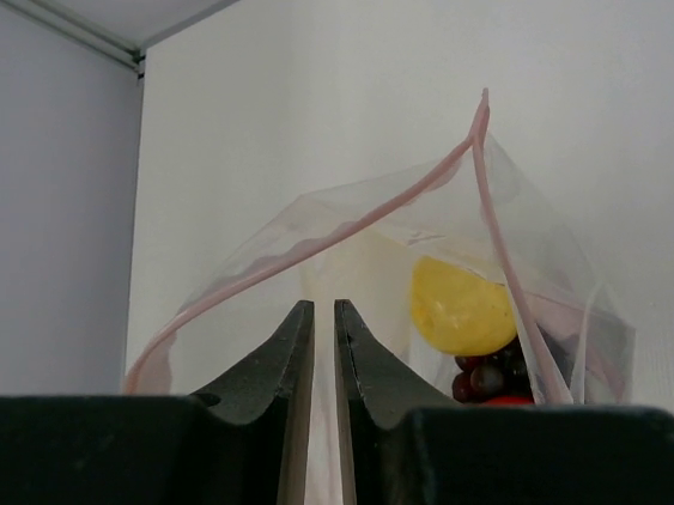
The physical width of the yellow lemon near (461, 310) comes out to 2.6 inches.
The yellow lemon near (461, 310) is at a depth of 10.8 inches.
